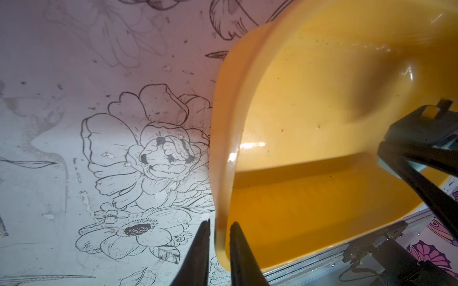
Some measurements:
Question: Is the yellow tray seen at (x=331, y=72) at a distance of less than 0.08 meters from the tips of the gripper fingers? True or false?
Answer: False.

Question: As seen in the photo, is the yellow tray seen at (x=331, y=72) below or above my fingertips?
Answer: Above.

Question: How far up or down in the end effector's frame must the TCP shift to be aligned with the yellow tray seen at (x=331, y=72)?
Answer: Up by 0.075 meters.

